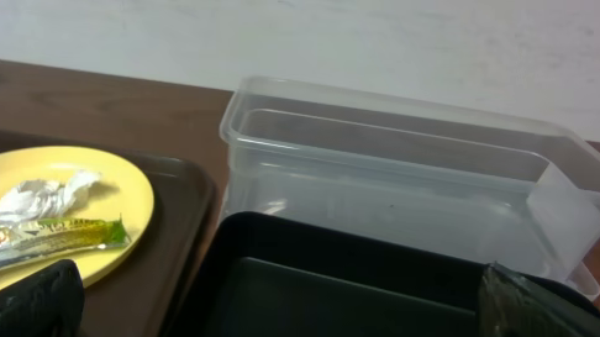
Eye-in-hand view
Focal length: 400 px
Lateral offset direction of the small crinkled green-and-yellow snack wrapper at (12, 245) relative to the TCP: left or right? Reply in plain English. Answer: To bring the tool in line with the small crinkled green-and-yellow snack wrapper at (12, 245), nudge it left.
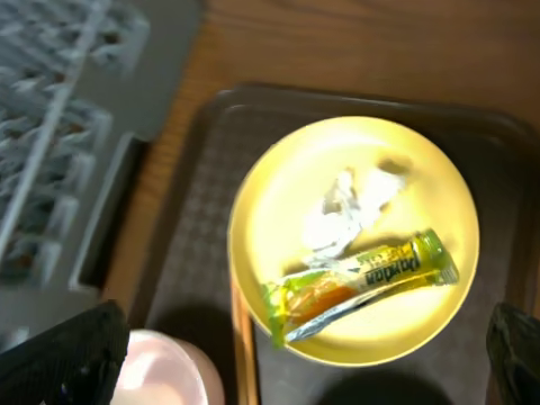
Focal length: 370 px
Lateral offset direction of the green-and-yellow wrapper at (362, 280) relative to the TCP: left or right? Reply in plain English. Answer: To bring the tool in line with the green-and-yellow wrapper at (362, 280), nudge it right.
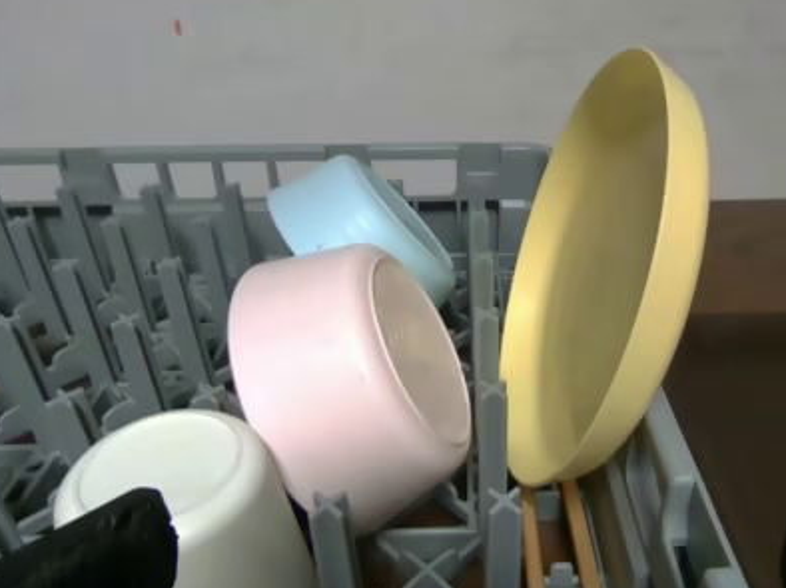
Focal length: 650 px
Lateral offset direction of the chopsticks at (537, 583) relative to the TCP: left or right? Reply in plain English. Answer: To bring the tool in line with the chopsticks at (537, 583), nudge it right.
